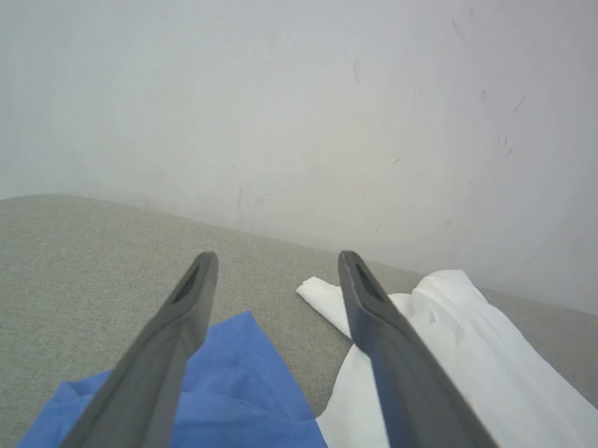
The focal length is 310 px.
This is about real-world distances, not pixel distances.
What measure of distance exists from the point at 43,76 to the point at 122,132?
12.7 centimetres

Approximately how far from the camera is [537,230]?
61.8cm

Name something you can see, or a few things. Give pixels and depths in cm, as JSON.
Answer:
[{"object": "wall", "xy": [292, 93], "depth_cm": 45.2}]

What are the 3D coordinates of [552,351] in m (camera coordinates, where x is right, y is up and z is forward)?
(0.304, -0.154, 0.370)

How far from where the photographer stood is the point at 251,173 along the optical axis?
0.517m

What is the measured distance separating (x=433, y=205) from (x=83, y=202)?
556mm

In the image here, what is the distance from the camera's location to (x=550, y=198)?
0.578 meters

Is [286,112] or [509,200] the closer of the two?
[286,112]

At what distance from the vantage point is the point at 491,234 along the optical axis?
0.613m

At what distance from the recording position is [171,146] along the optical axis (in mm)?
483

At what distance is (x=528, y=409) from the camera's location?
0.252 meters

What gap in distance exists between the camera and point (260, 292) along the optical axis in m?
0.306

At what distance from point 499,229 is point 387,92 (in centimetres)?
36.7

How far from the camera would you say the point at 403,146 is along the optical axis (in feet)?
1.663

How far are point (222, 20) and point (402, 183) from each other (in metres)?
0.377

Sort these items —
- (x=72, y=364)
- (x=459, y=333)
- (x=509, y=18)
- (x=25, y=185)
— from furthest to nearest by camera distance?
(x=25, y=185) → (x=509, y=18) → (x=459, y=333) → (x=72, y=364)

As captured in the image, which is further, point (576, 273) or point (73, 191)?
point (576, 273)

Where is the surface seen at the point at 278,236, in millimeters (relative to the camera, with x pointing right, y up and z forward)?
(-42, -24, 587)
